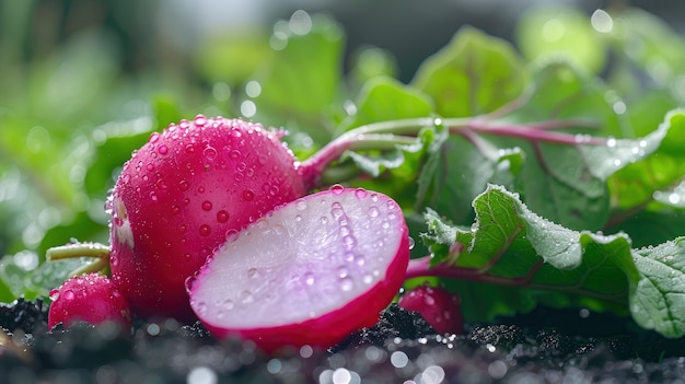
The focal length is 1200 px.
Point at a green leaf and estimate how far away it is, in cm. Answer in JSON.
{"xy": [533, 259], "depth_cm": 20.6}
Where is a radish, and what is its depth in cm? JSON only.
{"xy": [306, 271], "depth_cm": 19.1}
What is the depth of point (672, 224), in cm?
24.0
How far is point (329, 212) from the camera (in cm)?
20.0
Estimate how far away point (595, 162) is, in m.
0.24
